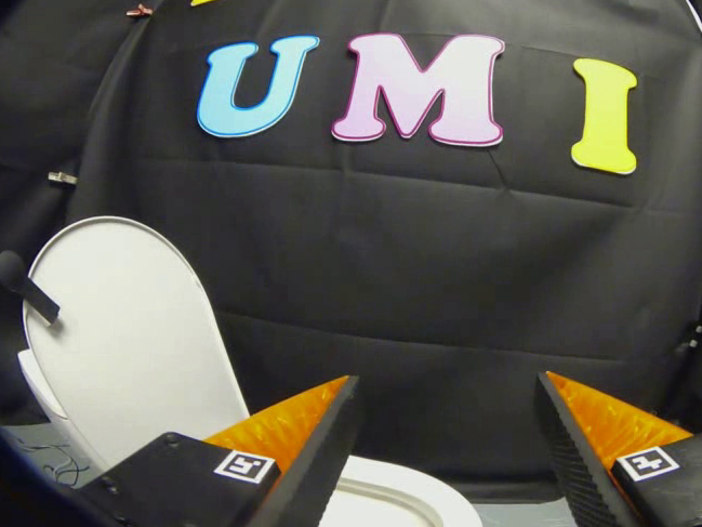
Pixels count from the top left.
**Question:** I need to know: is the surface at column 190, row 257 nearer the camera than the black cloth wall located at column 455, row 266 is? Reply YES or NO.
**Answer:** NO

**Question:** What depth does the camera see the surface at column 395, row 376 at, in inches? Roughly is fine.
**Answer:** approx. 28 inches

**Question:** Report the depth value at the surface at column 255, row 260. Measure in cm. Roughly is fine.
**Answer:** approx. 78 centimetres

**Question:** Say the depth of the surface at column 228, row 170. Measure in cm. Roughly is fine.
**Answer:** approx. 79 centimetres

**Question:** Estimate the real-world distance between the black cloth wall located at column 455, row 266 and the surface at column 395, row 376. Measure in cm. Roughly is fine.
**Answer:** approx. 29 centimetres

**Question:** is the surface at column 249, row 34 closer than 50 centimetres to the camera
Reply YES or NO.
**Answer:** NO

